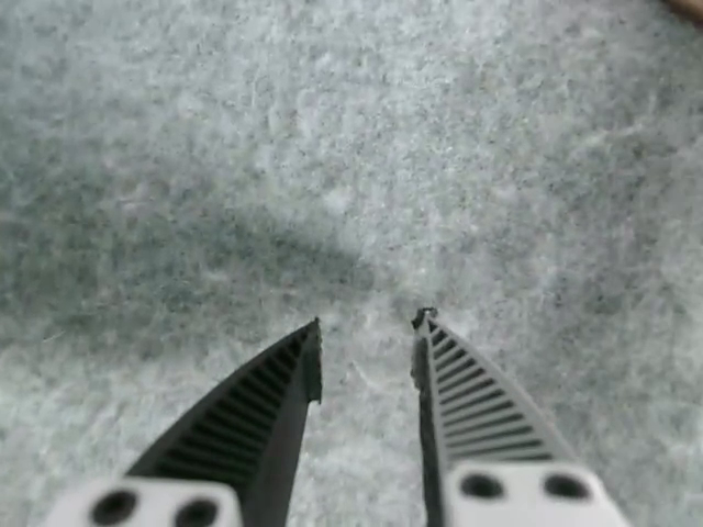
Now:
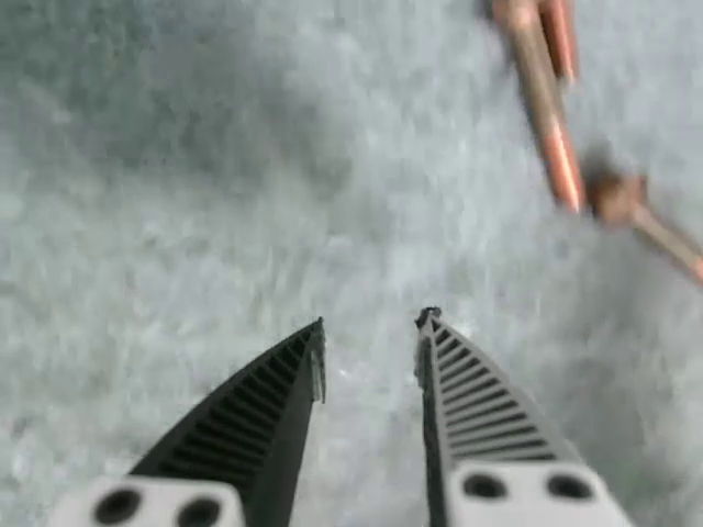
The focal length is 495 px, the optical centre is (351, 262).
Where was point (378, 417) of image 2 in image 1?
[427, 273]
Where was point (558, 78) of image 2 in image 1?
out of view
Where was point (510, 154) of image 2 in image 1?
out of view
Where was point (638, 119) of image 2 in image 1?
out of view
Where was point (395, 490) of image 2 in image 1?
hidden
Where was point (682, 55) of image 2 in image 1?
out of view
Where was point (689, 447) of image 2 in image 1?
out of view
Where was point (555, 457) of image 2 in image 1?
on the gripper
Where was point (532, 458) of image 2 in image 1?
on the gripper
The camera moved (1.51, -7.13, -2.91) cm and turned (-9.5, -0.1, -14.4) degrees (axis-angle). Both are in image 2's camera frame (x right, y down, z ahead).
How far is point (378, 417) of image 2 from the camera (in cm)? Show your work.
Same point in image 1: (427, 273)
Lens distortion: small
With the camera's turn undone = (427, 273) rotated by (9.5, 0.1, 14.4) degrees = (434, 210)
Shift in y = 210 - 417 = -207 px
Pixels from centre = 210 - 262 = -52 px
Depth = (focal length · move down - pixels from centre · move ahead) / shift = (495 · (-7.13) - (-52) · (-2.91)) / (-207) = (-3529.35 - 151.32) / (-207) = -3680.67 / (-207) = 17.8 cm
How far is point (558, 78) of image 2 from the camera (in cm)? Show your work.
Same point in image 1: out of view, so can't triangulate
Depth by eye ≈ 16.3 cm
